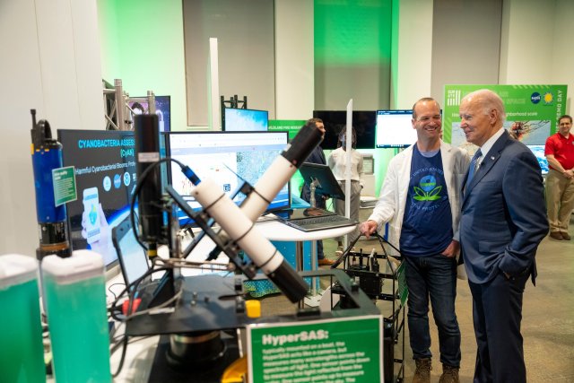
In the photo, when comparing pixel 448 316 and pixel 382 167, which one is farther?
pixel 382 167

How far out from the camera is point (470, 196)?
1.77m

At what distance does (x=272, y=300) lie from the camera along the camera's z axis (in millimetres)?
3156

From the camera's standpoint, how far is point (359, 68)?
678 cm

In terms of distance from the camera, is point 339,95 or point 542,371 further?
point 339,95

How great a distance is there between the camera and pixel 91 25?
167 cm

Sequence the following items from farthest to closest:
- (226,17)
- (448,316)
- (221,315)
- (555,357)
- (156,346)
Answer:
1. (226,17)
2. (555,357)
3. (448,316)
4. (156,346)
5. (221,315)

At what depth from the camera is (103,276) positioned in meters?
0.76

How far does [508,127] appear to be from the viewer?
6.25m

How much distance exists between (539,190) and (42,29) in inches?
76.3

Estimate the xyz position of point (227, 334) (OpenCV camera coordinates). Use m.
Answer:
(-0.14, 0.33, 0.91)

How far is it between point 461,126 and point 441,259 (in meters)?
0.66

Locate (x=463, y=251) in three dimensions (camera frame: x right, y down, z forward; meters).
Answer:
(0.82, 0.28, 1.83)

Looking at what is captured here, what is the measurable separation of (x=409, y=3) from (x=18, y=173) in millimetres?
6652

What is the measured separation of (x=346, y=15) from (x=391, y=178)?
535 cm

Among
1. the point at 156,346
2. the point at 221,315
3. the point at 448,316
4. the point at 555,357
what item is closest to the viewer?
the point at 221,315

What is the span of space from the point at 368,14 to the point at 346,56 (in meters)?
0.78

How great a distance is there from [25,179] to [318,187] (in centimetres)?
192

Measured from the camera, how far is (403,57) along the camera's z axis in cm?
652

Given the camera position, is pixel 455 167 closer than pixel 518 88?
Yes

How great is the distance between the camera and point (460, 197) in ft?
6.48

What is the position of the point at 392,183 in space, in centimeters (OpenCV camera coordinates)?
(57, -4, 215)

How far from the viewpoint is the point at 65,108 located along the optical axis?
1.44m
